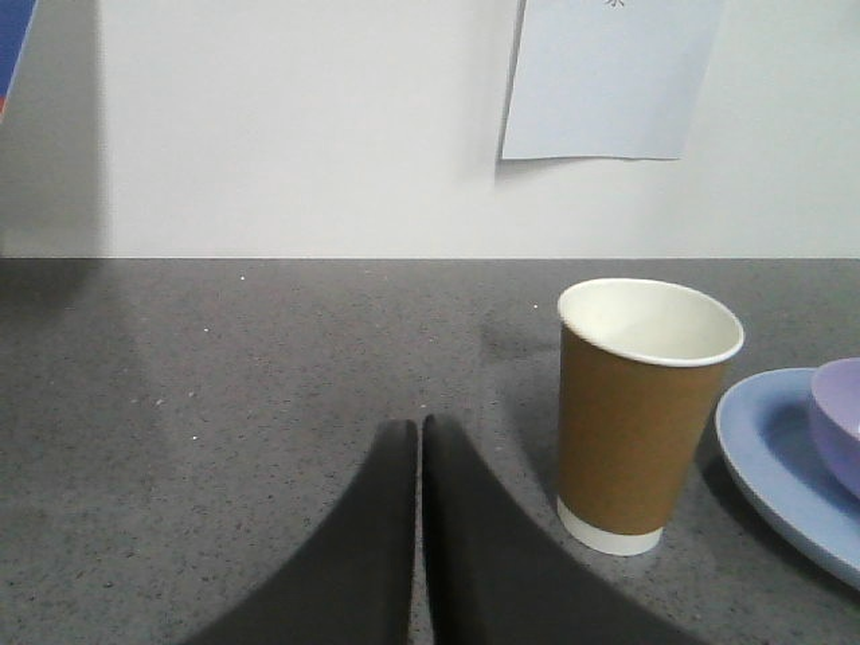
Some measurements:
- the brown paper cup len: 144 mm
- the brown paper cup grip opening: 70 mm
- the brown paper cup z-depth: 312 mm
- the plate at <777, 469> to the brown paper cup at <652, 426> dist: 155 mm
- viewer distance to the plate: 410 mm
